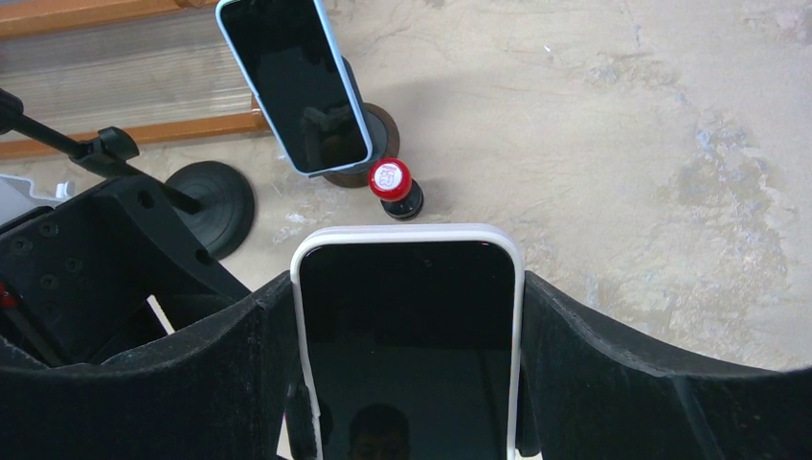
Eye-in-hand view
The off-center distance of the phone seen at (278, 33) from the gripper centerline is 9.7 centimeters left.
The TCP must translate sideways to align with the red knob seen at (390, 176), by 1.8 centimeters left.
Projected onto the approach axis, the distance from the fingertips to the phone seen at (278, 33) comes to 22.1 centimeters.
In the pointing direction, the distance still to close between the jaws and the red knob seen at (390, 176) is 17.1 centimeters.
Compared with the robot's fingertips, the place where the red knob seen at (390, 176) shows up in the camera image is higher.
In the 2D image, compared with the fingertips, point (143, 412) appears lower.
